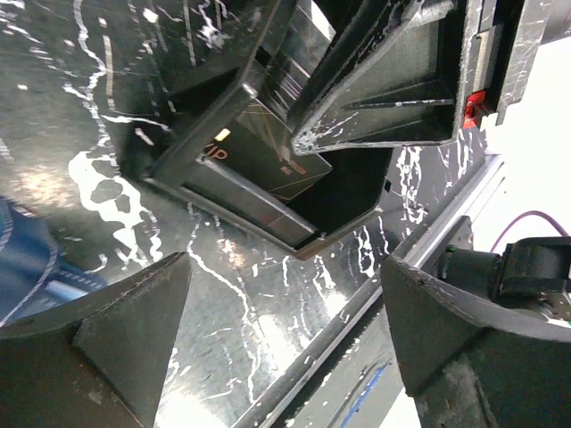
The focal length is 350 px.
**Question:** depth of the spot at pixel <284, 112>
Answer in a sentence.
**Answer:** From the viewpoint of this photo, the spot at pixel <284, 112> is 220 mm away.

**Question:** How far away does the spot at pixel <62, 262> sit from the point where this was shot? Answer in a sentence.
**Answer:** In this image, the depth of the spot at pixel <62, 262> is roughly 161 mm.

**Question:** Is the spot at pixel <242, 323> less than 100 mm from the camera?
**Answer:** no

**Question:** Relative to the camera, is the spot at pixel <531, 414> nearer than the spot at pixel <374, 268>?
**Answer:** yes

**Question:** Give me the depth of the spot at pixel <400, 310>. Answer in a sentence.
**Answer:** The spot at pixel <400, 310> is at a depth of 122 mm.

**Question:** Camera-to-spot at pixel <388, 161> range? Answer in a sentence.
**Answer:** The picture puts the spot at pixel <388, 161> at a depth of 216 mm.

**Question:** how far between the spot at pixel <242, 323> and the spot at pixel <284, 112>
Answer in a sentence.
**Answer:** The 3D distance between the spot at pixel <242, 323> and the spot at pixel <284, 112> comes to 145 mm.

